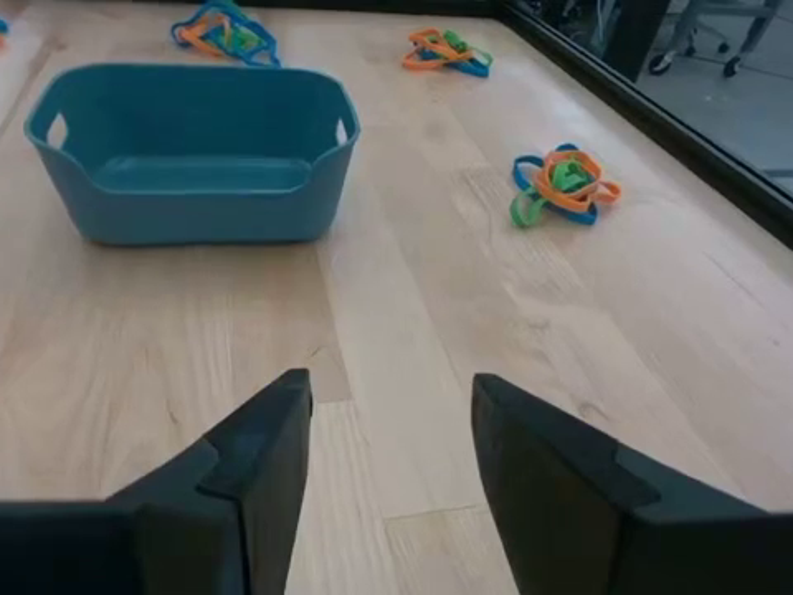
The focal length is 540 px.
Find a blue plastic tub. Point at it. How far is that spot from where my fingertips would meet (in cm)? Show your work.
Where the fingertips would meet: pixel (397, 391), depth ≈ 10.9 cm
Blue plastic tub: pixel (202, 156), depth ≈ 33.5 cm
Forward = object depth - fingertip depth = 33.5 - 10.9 = 22.6 cm
Right of the fingertips ≈ -10.0 cm
Down from the fingertips ≈ -10.9 cm
Total distance = √(forward² + right² + down²) = √(22.6² + (-10.0)² + (-10.9)²) = 27.0 cm
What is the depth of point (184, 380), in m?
0.219
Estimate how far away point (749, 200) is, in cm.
36.2
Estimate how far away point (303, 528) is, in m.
0.179
